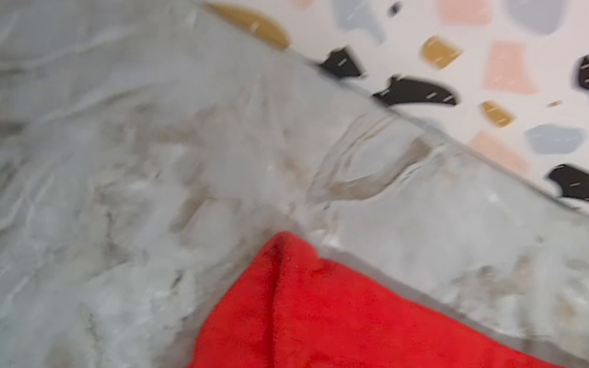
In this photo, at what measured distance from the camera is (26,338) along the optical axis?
0.196 m

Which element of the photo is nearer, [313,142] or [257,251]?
[257,251]

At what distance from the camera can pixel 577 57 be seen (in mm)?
256

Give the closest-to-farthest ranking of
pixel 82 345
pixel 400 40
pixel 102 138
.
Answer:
1. pixel 82 345
2. pixel 102 138
3. pixel 400 40

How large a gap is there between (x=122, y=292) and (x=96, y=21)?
122mm

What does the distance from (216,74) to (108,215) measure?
0.284 feet

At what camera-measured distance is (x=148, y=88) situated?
250 millimetres

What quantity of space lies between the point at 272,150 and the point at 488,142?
167mm

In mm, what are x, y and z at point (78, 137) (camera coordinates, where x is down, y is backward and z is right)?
(-17, -230, -88)

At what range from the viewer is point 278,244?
231 mm

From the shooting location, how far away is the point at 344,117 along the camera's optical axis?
0.283 m

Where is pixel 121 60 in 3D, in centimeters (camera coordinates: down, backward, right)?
(-5.3, -25.1, -7.7)

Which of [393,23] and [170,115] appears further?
[393,23]

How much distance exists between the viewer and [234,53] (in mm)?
274

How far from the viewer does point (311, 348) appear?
0.218 meters

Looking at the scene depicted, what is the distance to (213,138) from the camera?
250 millimetres

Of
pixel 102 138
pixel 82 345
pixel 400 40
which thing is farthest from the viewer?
pixel 400 40

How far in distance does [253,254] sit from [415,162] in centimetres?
11.5

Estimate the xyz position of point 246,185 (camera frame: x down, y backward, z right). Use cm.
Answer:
(0.2, -24.7, -2.1)

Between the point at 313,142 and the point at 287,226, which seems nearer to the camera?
the point at 287,226

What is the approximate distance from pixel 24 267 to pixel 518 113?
0.906 feet

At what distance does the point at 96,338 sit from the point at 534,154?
0.291 metres

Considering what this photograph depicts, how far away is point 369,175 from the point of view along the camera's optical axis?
0.898ft
